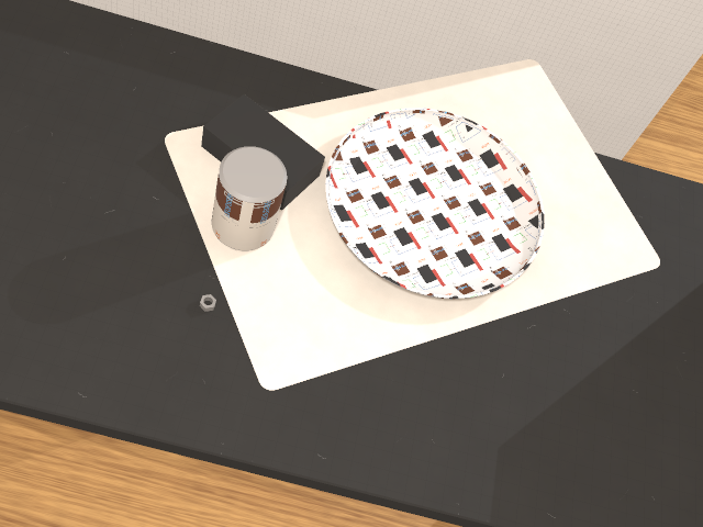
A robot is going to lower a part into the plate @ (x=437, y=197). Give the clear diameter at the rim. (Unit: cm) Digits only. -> 27
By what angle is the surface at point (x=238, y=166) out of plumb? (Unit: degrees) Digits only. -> 90
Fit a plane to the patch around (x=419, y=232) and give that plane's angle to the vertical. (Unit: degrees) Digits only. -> 90
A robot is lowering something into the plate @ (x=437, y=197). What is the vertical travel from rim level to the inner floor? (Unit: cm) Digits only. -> 2
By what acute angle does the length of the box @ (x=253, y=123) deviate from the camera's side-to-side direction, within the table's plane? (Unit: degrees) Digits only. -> 38
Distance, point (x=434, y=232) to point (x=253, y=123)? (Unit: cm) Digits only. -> 26
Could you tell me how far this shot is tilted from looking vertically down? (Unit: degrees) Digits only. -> 32
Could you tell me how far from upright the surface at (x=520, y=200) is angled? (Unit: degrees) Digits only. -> 66
